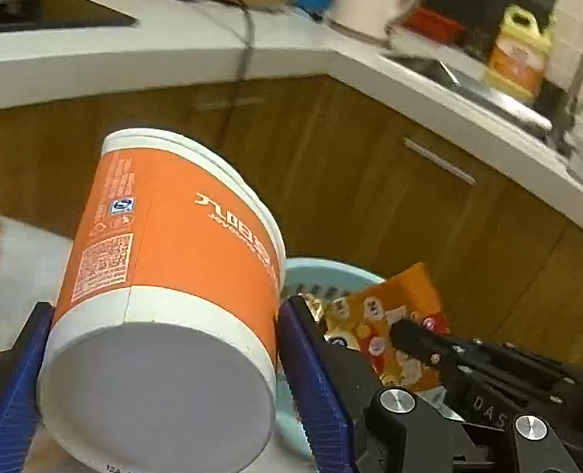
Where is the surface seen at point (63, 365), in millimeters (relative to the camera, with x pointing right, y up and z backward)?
(-44, -27, -85)

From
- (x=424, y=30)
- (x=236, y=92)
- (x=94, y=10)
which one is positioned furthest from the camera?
(x=424, y=30)

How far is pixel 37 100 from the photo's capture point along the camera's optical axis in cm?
40.7

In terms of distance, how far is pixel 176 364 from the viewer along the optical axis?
0.089 m

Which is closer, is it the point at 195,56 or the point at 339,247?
the point at 195,56

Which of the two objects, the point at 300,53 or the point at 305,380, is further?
the point at 300,53

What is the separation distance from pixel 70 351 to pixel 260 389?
0.039 meters

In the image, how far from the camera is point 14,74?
370 mm

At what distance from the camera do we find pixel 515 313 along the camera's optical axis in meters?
0.771

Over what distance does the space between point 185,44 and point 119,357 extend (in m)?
0.538

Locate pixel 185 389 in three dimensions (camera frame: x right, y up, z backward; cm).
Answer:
(-2.0, -3.1, -9.2)

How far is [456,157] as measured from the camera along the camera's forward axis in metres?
0.759

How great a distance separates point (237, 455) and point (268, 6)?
39.64 inches

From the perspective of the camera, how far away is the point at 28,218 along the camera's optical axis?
1.633 feet

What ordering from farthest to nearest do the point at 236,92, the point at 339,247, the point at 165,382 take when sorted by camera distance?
the point at 339,247, the point at 236,92, the point at 165,382

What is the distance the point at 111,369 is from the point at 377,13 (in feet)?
3.464

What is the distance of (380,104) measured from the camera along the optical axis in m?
0.809

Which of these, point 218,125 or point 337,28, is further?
point 337,28

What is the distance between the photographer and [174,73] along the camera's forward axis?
54.4 centimetres

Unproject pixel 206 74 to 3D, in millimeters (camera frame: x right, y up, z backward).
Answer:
(-106, 212, -593)

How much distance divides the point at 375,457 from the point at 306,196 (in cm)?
89.6

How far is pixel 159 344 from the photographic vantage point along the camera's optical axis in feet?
0.283

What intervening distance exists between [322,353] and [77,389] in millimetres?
51
